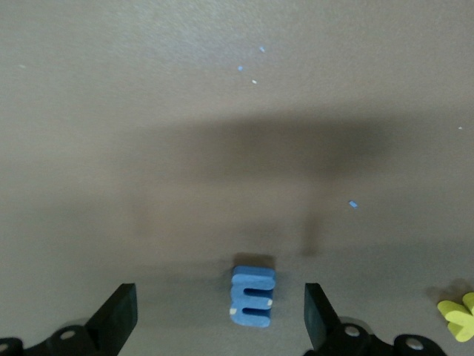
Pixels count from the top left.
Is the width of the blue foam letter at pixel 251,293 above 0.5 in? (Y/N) Y
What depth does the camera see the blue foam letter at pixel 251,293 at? 6.4 in
